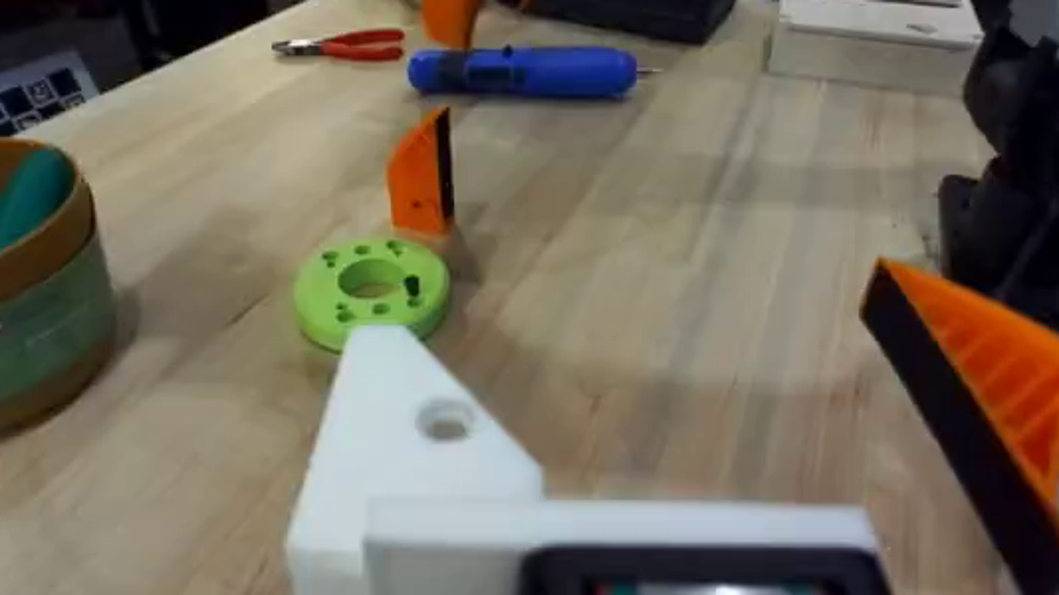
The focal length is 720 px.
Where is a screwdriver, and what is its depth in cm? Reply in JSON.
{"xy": [588, 72], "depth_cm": 63.8}
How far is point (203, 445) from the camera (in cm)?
34.8
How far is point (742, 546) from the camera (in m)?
0.102
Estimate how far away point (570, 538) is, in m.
0.101
